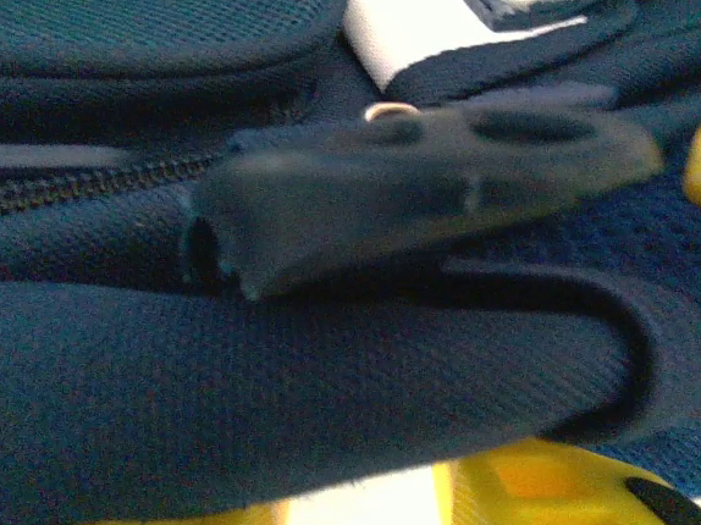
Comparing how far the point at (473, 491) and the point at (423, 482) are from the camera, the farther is the point at (423, 482).
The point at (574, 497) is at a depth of 61 millimeters.
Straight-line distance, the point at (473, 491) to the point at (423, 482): 111 millimeters.
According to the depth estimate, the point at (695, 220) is 58 millimeters from the camera.
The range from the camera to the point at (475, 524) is 61 millimeters.
